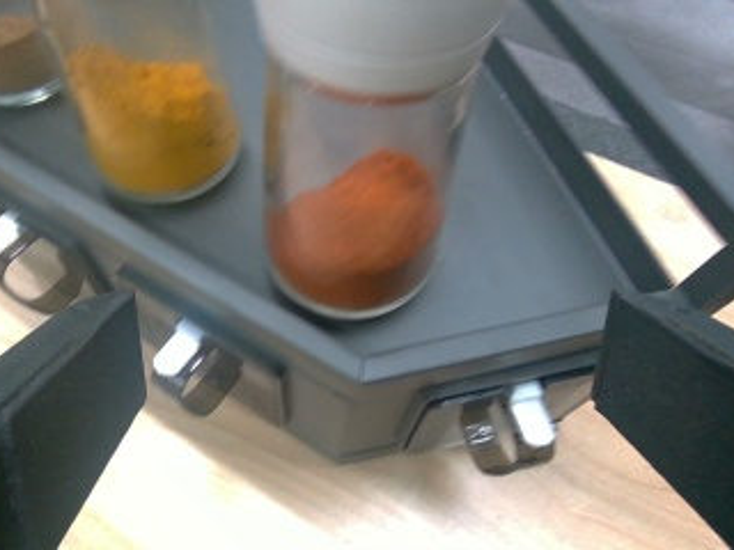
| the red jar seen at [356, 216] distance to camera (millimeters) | 136 |
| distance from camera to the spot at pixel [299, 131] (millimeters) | 122 |
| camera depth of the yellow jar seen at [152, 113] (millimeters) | 159 |
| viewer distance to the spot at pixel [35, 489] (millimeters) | 59 |
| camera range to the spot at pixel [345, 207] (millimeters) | 135 |
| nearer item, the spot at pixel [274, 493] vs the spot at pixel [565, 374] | spot at pixel [565, 374] |
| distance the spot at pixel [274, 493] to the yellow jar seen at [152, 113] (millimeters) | 186 |
